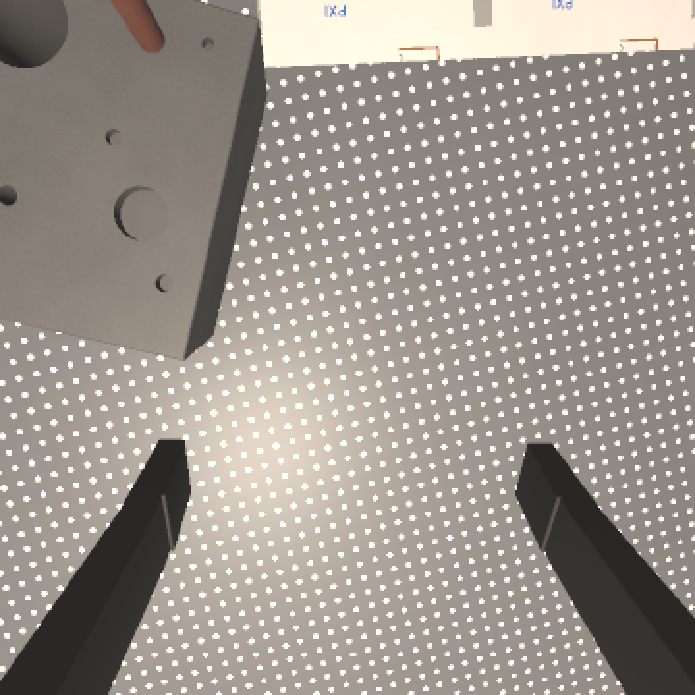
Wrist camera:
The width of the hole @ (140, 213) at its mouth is 0.018 m.
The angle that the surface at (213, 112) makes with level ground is 0 deg.
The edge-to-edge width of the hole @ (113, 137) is 0.005 m.
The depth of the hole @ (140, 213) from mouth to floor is 0.008 m.
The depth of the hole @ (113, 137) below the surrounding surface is 0.004 m.
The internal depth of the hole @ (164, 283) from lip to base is 0.007 m.
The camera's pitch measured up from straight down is 10 deg.
